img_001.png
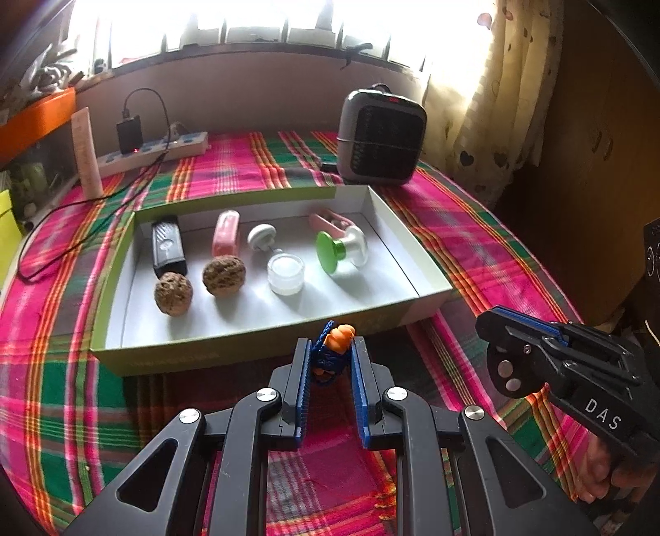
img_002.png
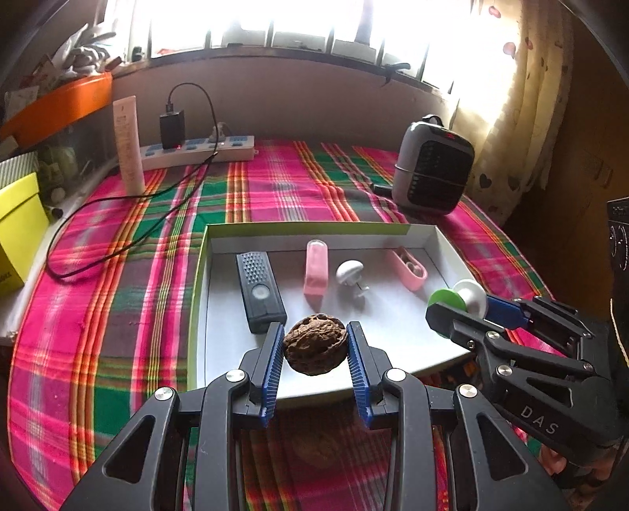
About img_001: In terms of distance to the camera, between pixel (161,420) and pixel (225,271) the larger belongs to pixel (225,271).
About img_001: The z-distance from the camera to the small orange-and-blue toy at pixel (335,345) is 4 inches.
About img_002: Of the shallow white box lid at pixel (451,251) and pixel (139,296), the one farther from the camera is the shallow white box lid at pixel (451,251).
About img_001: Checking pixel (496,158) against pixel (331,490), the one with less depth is pixel (331,490).
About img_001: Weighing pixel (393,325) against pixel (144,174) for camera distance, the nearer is pixel (393,325).
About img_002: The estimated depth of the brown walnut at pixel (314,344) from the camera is 4 inches.
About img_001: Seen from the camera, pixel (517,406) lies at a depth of 6 inches.
